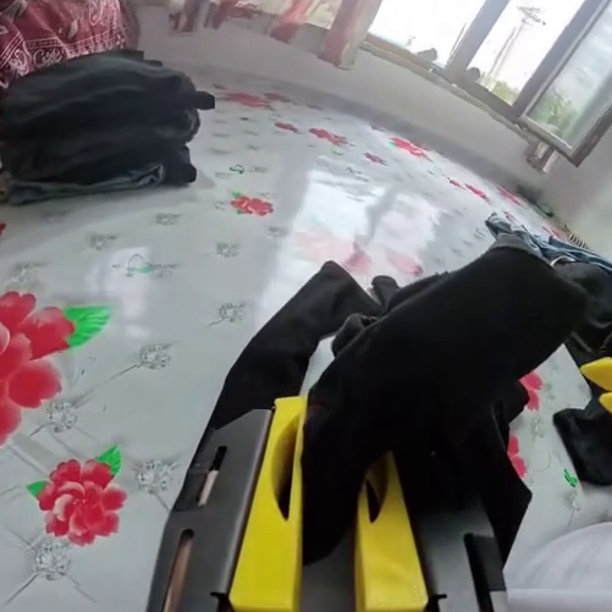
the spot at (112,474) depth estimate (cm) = 27.3
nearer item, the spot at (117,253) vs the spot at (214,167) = spot at (117,253)
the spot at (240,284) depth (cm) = 51.8
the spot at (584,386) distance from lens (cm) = 67.3
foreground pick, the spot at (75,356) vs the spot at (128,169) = spot at (75,356)
